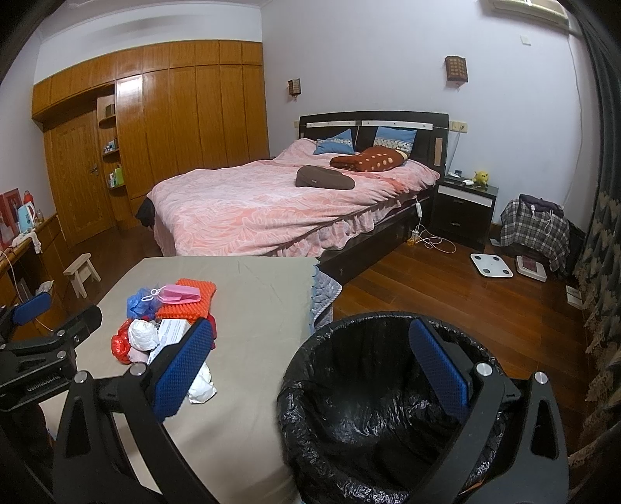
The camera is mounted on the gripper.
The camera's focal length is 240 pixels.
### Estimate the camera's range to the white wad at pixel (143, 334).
11.3 in.

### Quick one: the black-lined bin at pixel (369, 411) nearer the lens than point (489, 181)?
Yes.

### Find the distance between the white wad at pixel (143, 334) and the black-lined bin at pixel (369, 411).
16.6 in.

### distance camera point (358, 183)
50.7 in.

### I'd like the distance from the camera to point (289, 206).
38.7 in.

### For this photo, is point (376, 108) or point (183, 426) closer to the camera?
Point (183, 426).

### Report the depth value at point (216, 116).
109.6 in.

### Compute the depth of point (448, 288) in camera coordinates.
47.0 in.

